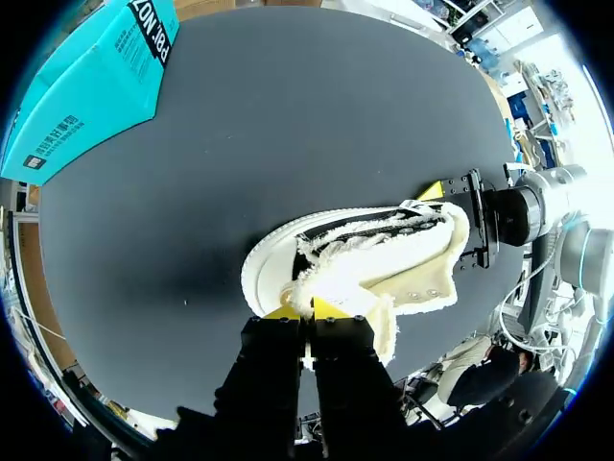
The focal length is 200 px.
Along the viewing direction, how far away is the point at [212, 352]? ~18.4 centimetres
Guess how far the point at [437, 374] is from the lens. ~120.8 centimetres
For the log: distance between the point at [269, 85] and the point at [289, 331]? ~24.9 centimetres
How far are the point at [437, 374] and the point at [414, 223] from each other? ~200.7 centimetres
Report the point-to-point distance between the point at [237, 62] and the point at [450, 191]. ~32.6 centimetres
